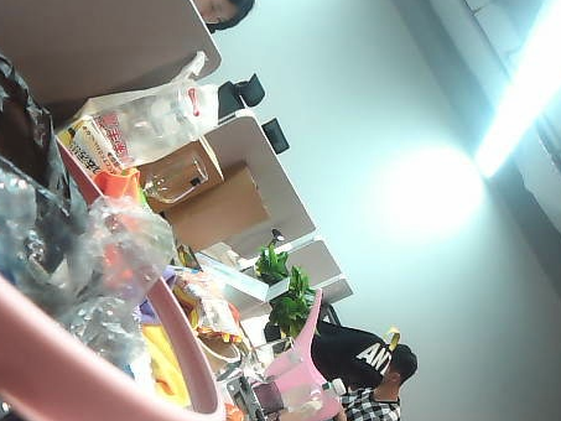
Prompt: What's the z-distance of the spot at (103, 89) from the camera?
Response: 0.90 m

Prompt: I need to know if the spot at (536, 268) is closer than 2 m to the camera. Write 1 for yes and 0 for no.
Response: 0

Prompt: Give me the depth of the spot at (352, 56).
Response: 5.27 m

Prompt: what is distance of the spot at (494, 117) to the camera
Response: 5.00 m

